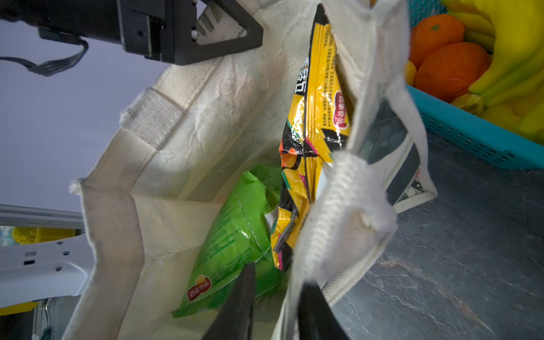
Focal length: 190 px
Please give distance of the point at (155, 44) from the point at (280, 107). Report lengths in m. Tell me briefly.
Measured point to point, the point at (155, 44) and the point at (280, 107) are 0.121 m apart.
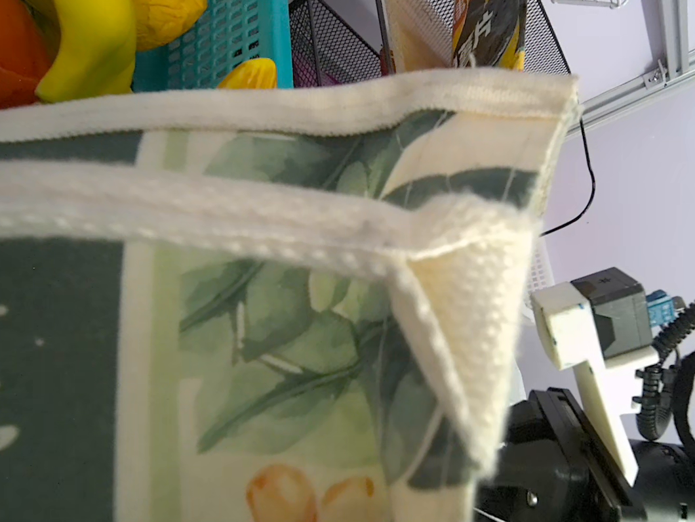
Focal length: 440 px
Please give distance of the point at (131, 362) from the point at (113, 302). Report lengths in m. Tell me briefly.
Measured point to point, the point at (131, 362) and the point at (113, 302) are 0.012 m apart.
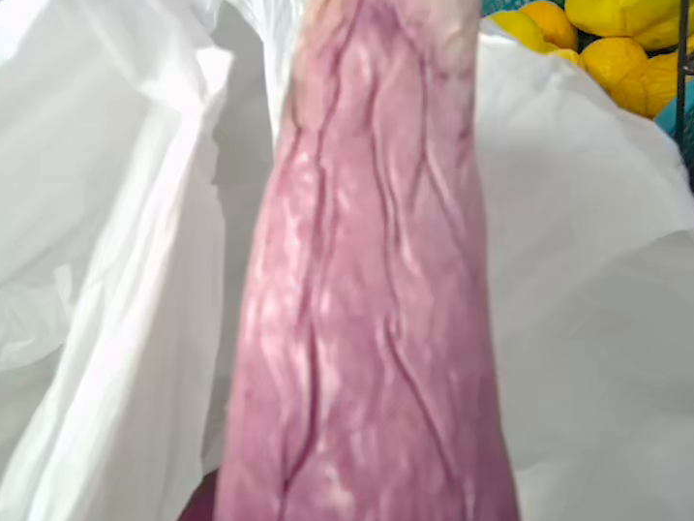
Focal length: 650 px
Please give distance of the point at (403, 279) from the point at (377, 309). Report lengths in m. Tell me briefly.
Measured point to point, the point at (403, 279) and the point at (377, 309) are 0.004 m apart.
